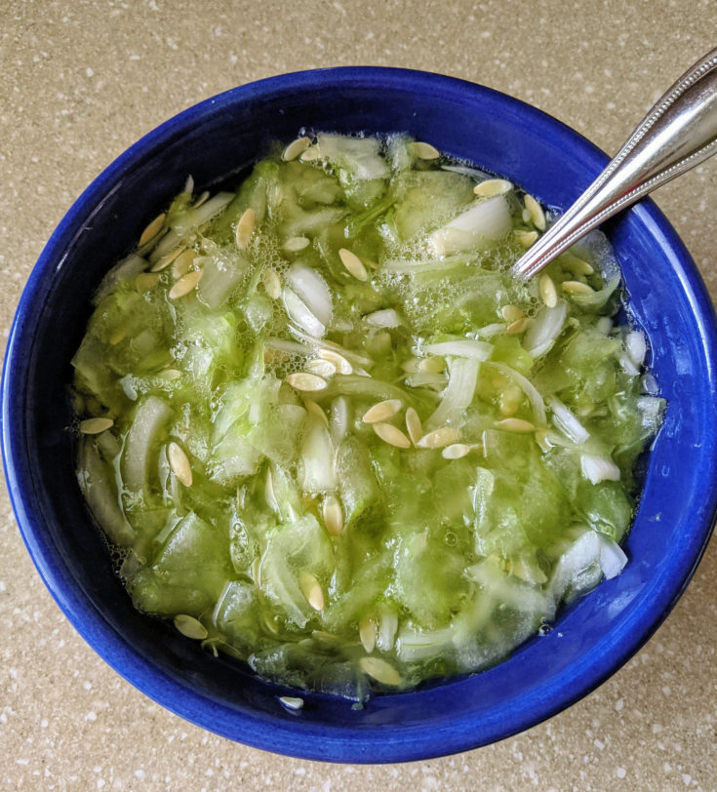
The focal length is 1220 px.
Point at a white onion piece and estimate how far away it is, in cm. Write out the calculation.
Pixel: (142, 441)
Endpoints: (128, 489), (156, 397)
Size in the image = sqrt((156 - 128)^2 + (489 - 397)^2) = 96 px
Actual size: about 2.2 cm
Depth = focal length * actual size / size in the image = 1220 * 2.2 / 96 = 28.0 cm
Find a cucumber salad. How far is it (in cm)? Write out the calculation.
Pixel: (359, 415)
Endpoints: (76, 376), (637, 455)
Size in the image = sqrt((637 - 76)^2 + (455 - 376)^2) = 567 px
Actual size: about 13.0 cm
Depth = focal length * actual size / size in the image = 1220 * 13.0 / 567 = 28.0 cm
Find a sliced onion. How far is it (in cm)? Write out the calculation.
Pixel: (331, 346)
Endpoints: (289, 329), (373, 364)
Size in the image = sqrt((373 - 289)^2 + (364 - 329)^2) = 91 px
Actual size: about 2.1 cm
Depth = focal length * actual size / size in the image = 1220 * 2.1 / 91 = 28.2 cm
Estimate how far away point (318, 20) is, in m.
0.320
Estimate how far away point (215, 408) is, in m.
0.281
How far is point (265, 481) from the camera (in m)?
0.279
